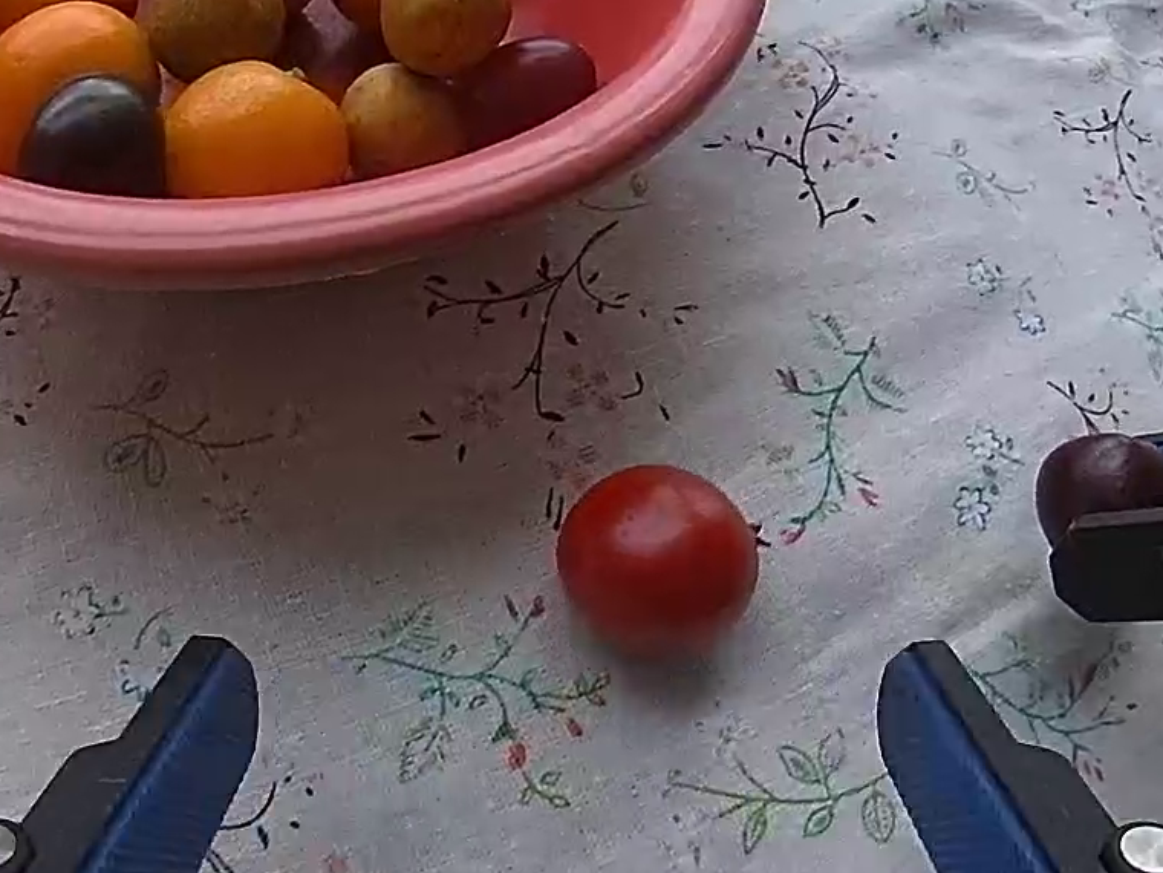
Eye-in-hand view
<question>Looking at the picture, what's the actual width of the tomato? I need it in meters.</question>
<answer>0.03 m</answer>
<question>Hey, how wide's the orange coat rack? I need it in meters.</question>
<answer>can't see any orange coat rack</answer>
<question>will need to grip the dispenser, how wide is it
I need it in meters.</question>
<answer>not visible</answer>
